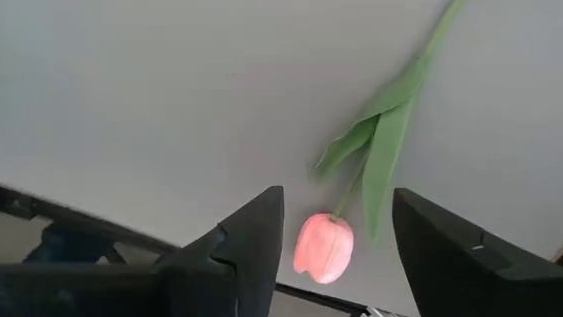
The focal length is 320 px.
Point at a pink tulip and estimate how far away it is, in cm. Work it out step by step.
Pixel: (324, 246)
Edge pixels: (312, 279), (335, 218)
Apparent size = sqrt((335 - 312)**2 + (279 - 218)**2) = 65 px
Real size ~ 4.5 cm
Depth = focal length * real size / apparent size = 320 * 4.5 / 65 = 22.2 cm
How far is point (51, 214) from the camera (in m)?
0.241
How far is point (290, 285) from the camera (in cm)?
25.1
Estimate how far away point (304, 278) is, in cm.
24.6
